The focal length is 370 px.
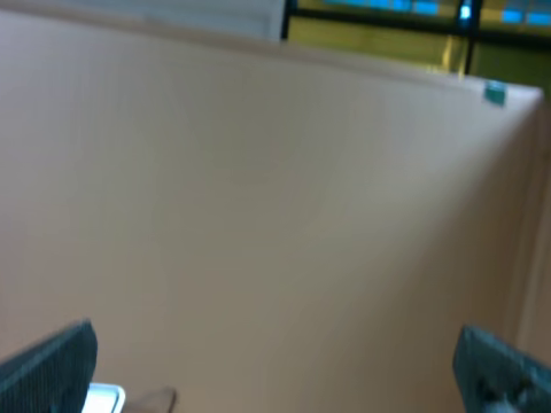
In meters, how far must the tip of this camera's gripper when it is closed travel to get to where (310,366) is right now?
0.72

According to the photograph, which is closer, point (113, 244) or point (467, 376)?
point (467, 376)

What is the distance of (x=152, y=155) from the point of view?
696 mm

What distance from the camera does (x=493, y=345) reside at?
79mm

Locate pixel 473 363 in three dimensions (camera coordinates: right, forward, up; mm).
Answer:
(46, 85, -36)

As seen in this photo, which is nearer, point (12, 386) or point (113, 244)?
point (12, 386)

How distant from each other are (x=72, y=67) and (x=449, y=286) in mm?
830

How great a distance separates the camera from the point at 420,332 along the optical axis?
2.455 feet

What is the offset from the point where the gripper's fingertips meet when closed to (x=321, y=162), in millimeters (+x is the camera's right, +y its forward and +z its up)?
(88, 607, 118)

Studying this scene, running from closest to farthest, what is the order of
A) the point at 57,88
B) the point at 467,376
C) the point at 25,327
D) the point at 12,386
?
1. the point at 12,386
2. the point at 467,376
3. the point at 57,88
4. the point at 25,327

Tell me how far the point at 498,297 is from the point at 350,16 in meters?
1.31

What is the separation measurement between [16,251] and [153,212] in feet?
0.91

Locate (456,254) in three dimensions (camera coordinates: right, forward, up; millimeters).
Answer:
(355, 728, -93)

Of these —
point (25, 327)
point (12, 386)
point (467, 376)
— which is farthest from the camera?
point (25, 327)

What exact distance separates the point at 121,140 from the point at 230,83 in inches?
9.04

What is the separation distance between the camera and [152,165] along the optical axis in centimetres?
69.8

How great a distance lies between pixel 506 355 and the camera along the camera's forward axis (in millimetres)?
75

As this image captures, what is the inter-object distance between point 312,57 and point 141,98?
323mm

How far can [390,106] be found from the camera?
0.69 meters

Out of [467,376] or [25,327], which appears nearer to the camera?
[467,376]

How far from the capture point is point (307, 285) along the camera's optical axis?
73.0cm

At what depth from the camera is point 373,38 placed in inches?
63.08

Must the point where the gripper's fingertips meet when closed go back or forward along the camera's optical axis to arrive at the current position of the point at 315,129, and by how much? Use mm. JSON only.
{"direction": "forward", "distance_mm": 600}

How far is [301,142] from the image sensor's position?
2.288ft

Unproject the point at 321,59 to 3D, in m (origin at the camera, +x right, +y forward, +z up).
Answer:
(0.085, 0.680, 0.271)

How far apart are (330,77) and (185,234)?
0.40m

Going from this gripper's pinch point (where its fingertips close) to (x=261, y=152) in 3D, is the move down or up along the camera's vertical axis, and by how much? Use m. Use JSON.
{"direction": "up", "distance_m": 0.137}
